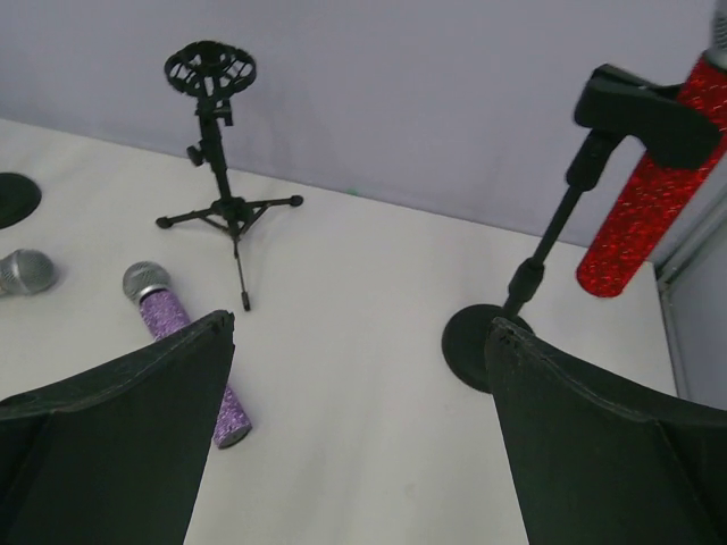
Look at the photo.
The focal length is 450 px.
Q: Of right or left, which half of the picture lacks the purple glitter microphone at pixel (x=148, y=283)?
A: Right.
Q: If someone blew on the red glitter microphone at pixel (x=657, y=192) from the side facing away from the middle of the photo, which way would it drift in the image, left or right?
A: Left.
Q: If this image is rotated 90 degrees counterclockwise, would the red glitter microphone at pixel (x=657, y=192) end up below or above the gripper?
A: Above.
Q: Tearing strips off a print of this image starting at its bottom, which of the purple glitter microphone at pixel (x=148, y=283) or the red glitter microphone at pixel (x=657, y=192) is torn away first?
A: The purple glitter microphone.
